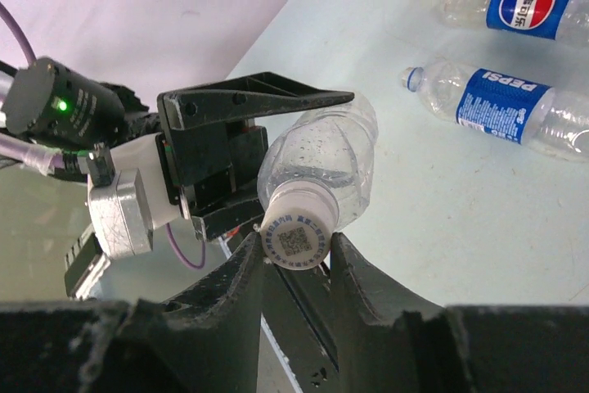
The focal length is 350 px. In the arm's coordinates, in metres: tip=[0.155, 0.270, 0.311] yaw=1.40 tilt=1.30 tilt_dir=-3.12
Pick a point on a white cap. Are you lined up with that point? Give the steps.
White cap: at (302, 214)
Where the gripper would land if lowered vertically: (297, 239)
Gap right in the picture ≈ 0.012 m
Gap up in the picture ≈ 0.004 m
Picture right, in the arm's axes = (cos(yaw), sin(yaw)) = (cos(1.40), sin(1.40)) = (0.170, 0.985)
Picture up, in the arm's axes = (-sin(yaw), cos(yaw)) = (-0.985, 0.170)
Move = gap right × picture right + gap up × picture up = 0.012 × (0.170, 0.985) + 0.004 × (-0.985, 0.170) = (-0.002, 0.013) m
New position = tip + move = (0.155, 0.270) + (-0.002, 0.013) = (0.153, 0.283) m
Length of the move = √((-0.002)² + 0.013²) = 0.013 m
Lined up (within 0.02 m)? 0.013 < 0.02, so yes
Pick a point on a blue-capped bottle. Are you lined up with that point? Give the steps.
Blue-capped bottle: at (550, 119)
Where the gripper would land if lowered vertically: (297, 239)
Gap right in the picture ≈ 0.118 m
Gap up in the picture ≈ 0.153 m
Picture right, in the arm's axes = (cos(yaw), sin(yaw)) = (cos(1.40), sin(1.40)) = (0.170, 0.985)
Picture up, in the arm's axes = (-sin(yaw), cos(yaw)) = (-0.985, 0.170)
Move = gap right × picture right + gap up × picture up = 0.118 × (0.170, 0.985) + 0.153 × (-0.985, 0.170) = (-0.131, 0.142) m
New position = tip + move = (0.155, 0.270) + (-0.131, 0.142) = (0.024, 0.412) m
Length of the move = √((-0.131)² + 0.142²) = 0.193 m
Lined up (within 0.02 m)? 0.193 ≥ 0.02, so no
